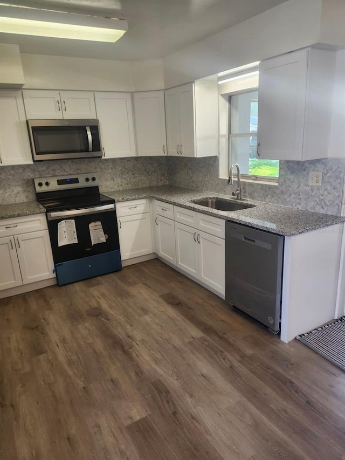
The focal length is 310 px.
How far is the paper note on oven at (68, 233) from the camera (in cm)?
333.2
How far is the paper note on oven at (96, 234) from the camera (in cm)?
350.8
